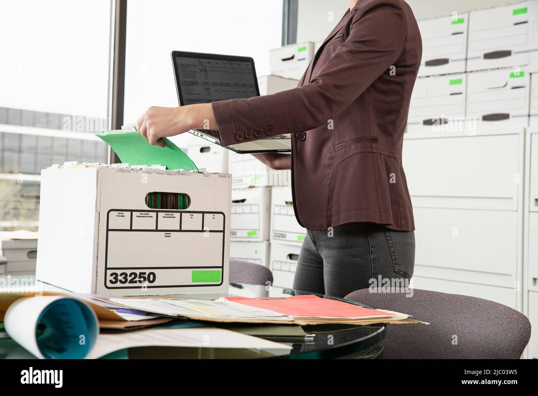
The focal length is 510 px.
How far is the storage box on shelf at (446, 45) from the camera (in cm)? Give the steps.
Opposite edges: (442, 17), (442, 74)
True size ≈ 27.6 cm
Size in pixels = 74 − 17 = 57 px
Distance = focal length × true size ÷ size in pixels = 510 × 27.6 ÷ 57 = 246.9 cm
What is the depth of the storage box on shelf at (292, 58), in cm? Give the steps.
Opposite edges: (269, 52), (314, 52)
True size ≈ 28.1 cm
Size in pixels = 314 − 269 = 45 px
Distance = focal length × true size ÷ size in pixels = 510 × 28.1 ÷ 45 = 318.5 cm
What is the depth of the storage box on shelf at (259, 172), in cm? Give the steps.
Opposite edges: (229, 172), (289, 170)
True size ≈ 33.6 cm
Size in pixels = √((289 − 229)² + (172 − 170)²) = 60 px
Distance = focal length × true size ÷ size in pixels = 510 × 33.6 ÷ 60 = 285.6 cm
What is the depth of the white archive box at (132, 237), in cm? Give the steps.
Opposite edges: (38, 229), (229, 229)
True size ≈ 32.2 cm
Size in pixels = 229 − 38 = 191 px
Distance = focal length × true size ÷ size in pixels = 510 × 32.2 ÷ 191 = 86.0 cm
